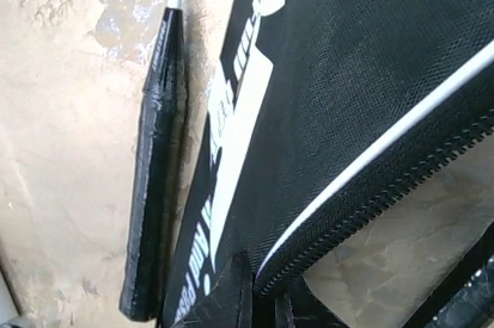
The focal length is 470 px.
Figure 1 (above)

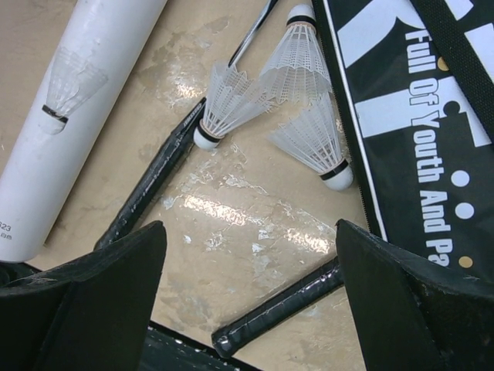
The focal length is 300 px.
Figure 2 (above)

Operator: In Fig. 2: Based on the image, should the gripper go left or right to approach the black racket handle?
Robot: right
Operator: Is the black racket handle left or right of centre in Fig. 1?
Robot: left
